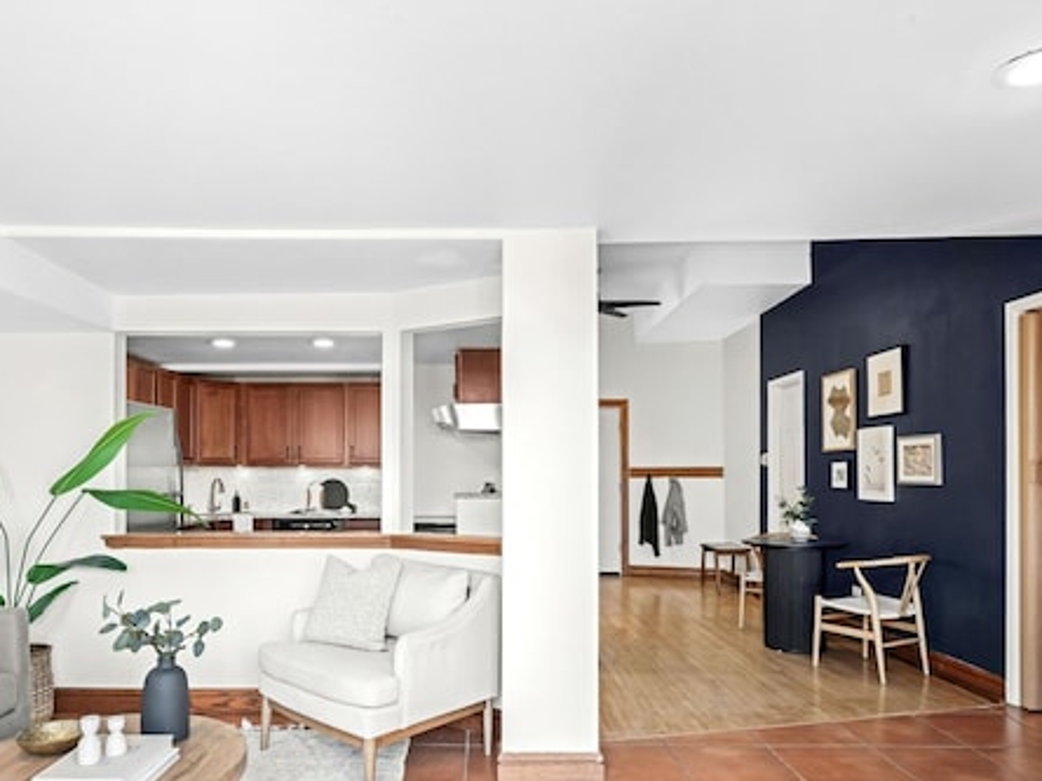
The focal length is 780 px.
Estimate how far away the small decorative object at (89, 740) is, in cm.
212.9
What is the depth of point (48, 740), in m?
2.33
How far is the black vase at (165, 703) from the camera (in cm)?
243.8
